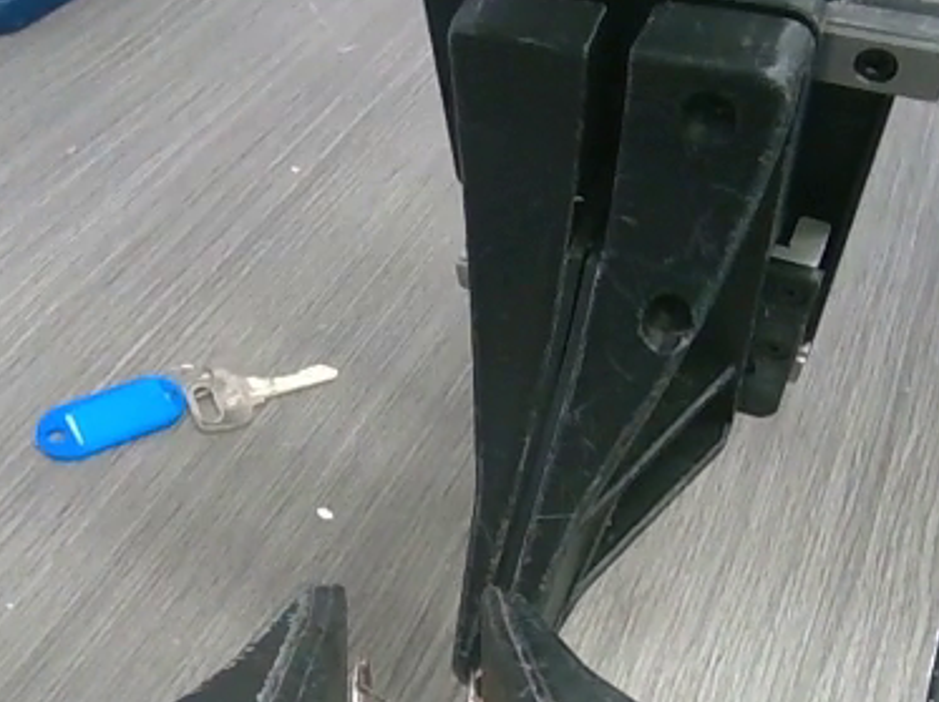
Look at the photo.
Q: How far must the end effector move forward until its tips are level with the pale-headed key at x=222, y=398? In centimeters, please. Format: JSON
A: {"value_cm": 15.7}
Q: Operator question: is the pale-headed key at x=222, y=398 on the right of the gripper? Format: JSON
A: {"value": false}
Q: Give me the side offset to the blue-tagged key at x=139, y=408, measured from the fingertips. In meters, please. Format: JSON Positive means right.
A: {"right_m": -0.092}
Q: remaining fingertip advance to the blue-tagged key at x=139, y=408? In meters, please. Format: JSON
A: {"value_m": 0.147}
